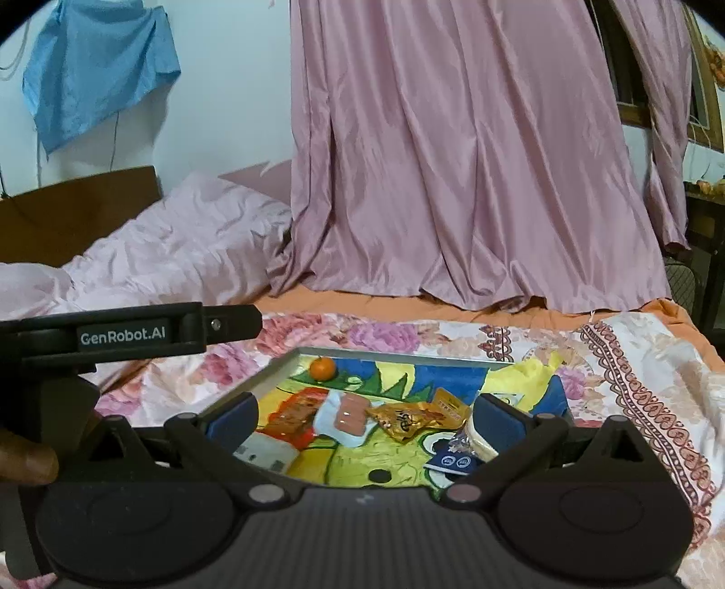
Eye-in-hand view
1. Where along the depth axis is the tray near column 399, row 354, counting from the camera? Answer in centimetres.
45
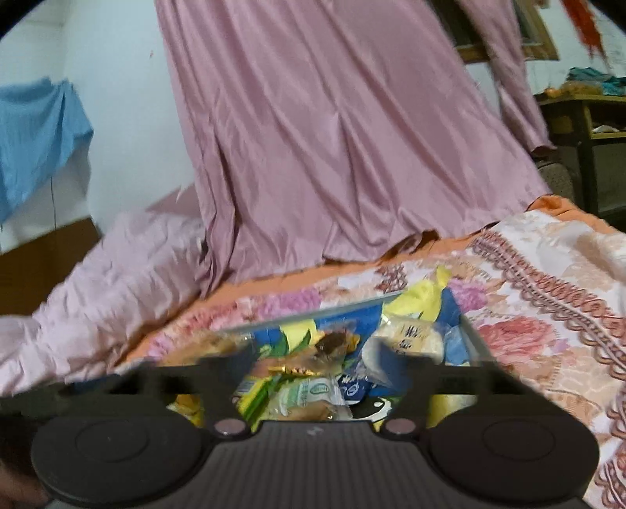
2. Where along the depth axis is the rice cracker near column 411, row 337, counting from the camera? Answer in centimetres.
25
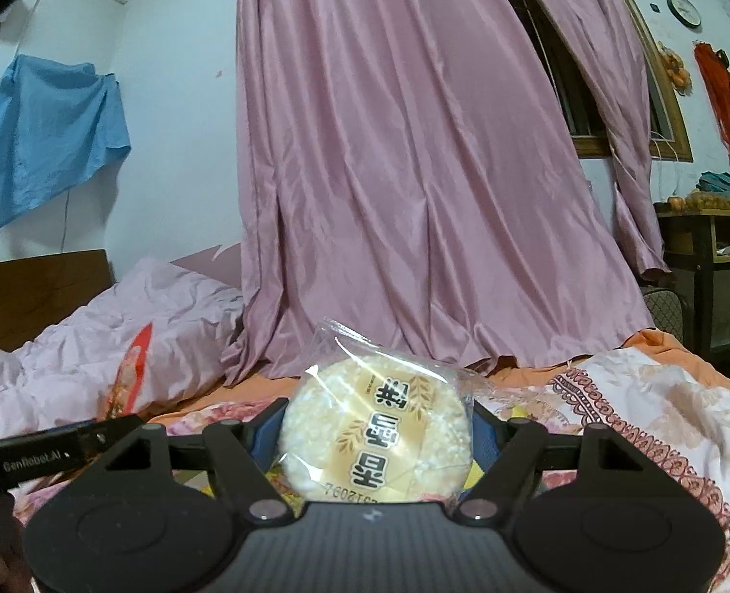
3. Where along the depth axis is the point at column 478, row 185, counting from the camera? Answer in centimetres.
86
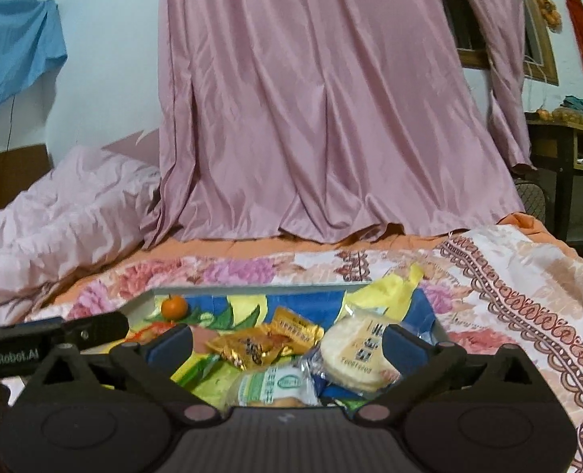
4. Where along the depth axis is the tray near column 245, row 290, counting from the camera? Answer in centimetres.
38
